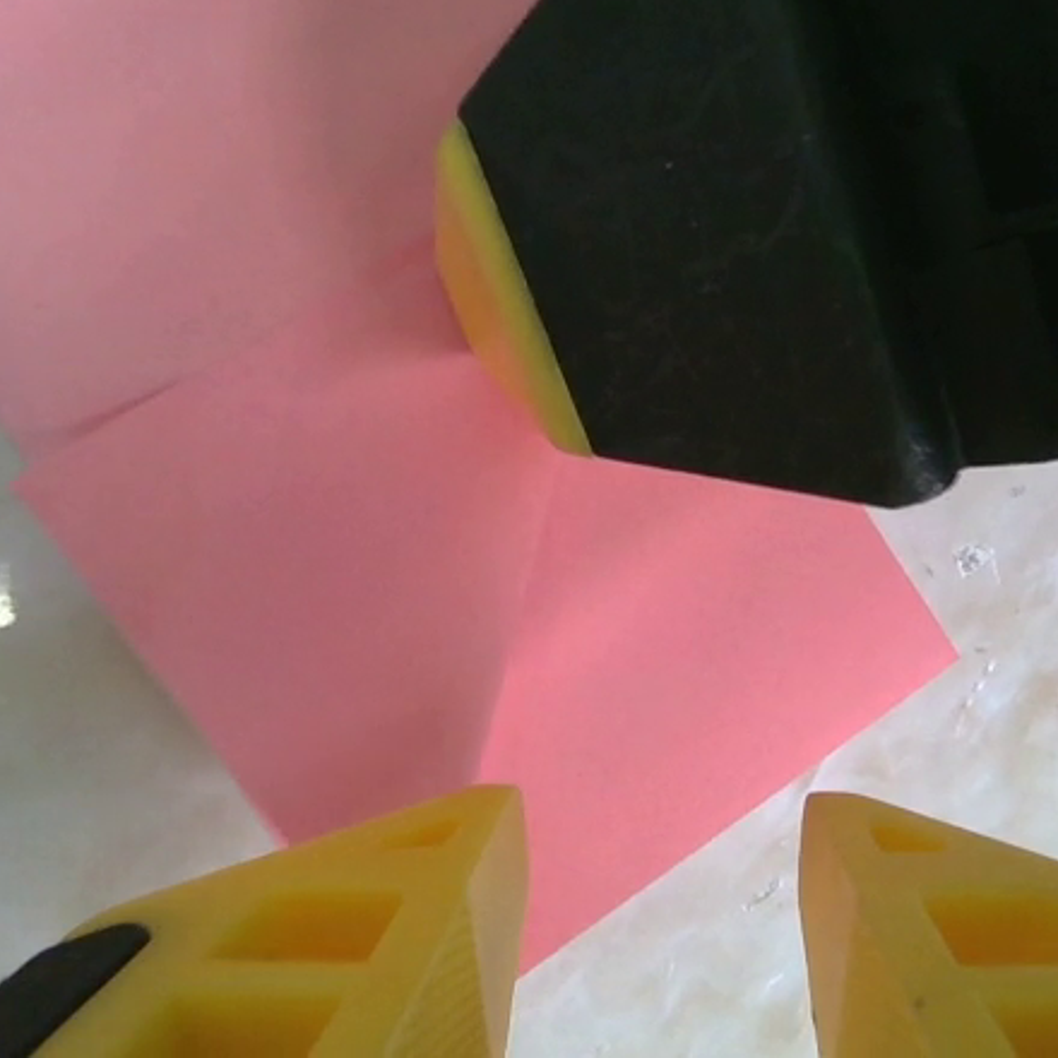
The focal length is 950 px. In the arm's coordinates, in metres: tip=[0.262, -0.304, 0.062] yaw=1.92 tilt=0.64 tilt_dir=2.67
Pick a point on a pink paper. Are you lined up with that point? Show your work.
Pink paper: at (179, 109)
Where the gripper would land if it went straight down: (504, 714)
Error right in the picture: about -0.041 m
Error up in the picture: about 0.079 m
Picture right, in the arm's axes = (cos(yaw), sin(yaw)) = (cos(1.92), sin(1.92)) = (-0.342, 0.940)
Picture up, in the arm's axes = (-sin(yaw), cos(yaw)) = (-0.940, -0.342)
Move = error right * picture right + error up * picture up = -0.041 * (-0.342, 0.940) + 0.079 * (-0.940, -0.342) = (-0.060, -0.066) m
New position = tip + move = (0.262, -0.304) + (-0.060, -0.066) = (0.202, -0.370) m
Length of the move = sqrt((-0.060)^2 + (-0.066)^2) = 0.089 m
Lined up (within 0.02 m)? 0.089 >= 0.02, so no
